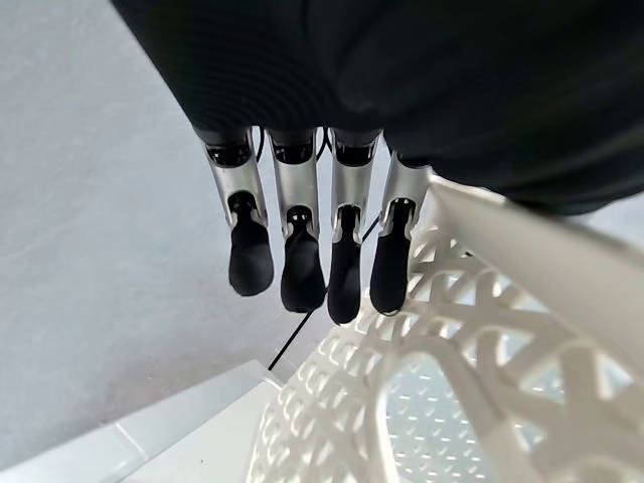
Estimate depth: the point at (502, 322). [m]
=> The camera is 0.099 metres from the point at (502, 322).
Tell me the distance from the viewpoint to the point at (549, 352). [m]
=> Its depth is about 0.082 metres.
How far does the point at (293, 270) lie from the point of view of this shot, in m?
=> The camera is 0.134 metres from the point at (293, 270).
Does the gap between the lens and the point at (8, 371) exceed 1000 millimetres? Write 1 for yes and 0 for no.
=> 0
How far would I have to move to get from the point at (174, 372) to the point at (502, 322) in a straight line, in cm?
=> I get 47.6 centimetres.
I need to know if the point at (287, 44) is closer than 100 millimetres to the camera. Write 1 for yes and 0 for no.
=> 1
